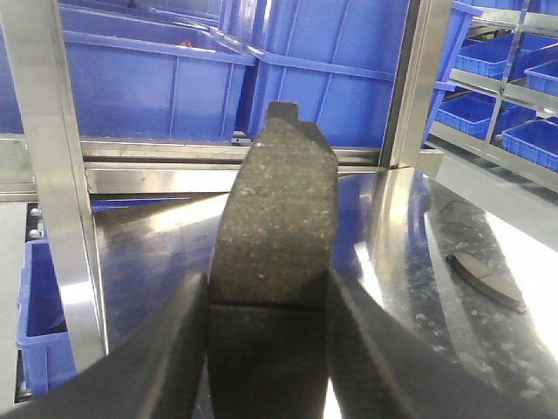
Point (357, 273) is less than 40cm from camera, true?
no
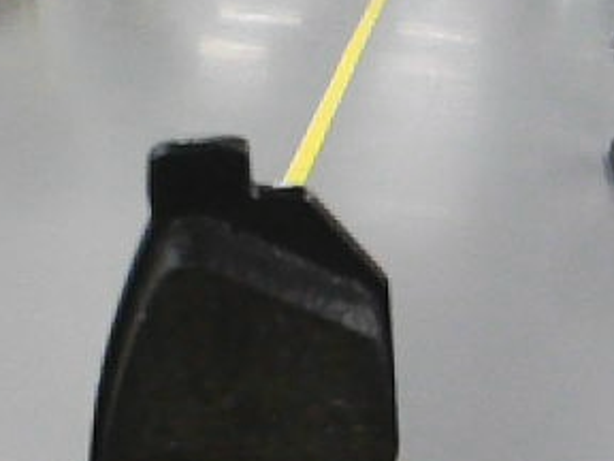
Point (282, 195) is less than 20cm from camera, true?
yes
